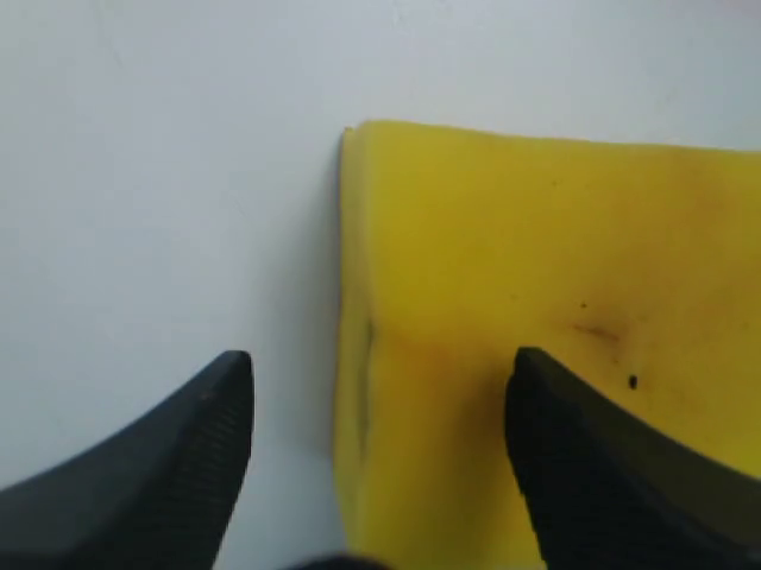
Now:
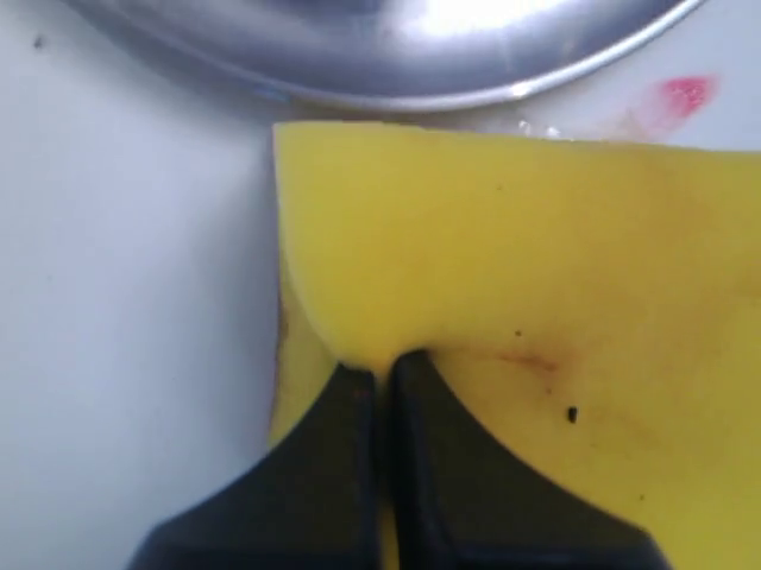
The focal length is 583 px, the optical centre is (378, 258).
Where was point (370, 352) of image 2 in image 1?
moved
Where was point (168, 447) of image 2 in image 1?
[99, 16]
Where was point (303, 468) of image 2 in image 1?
on the gripper
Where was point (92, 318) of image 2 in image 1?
out of view
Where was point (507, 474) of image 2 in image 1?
on the gripper
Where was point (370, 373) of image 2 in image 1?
on the gripper
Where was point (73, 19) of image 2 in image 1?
out of view
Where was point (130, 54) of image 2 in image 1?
out of view
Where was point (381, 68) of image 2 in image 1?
out of view
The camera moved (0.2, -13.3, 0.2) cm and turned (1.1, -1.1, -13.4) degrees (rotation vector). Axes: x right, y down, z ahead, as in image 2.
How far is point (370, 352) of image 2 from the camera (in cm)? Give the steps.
In image 1: it moved, so can't triangulate
Estimated depth ≈ 11.5 cm
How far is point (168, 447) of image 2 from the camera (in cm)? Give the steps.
In image 1: (99, 16)
Lens distortion: small
With the camera's turn undone = (99, 16) rotated by (-1.1, 1.1, 13.4) degrees = (176, -25)
Shift in y = -25 − 447 = -472 px
Pixels from centre = -25 − 258 = -283 px
Depth = (focal length × move down − pixels from centre × move ahead) ÷ shift = (583 × (-13.3) − (-283) × 0.2) ÷ (-472) = (-7753.9 − (-56.6)) ÷ (-472) = -7697.3 ÷ (-472) = 16.3 cm
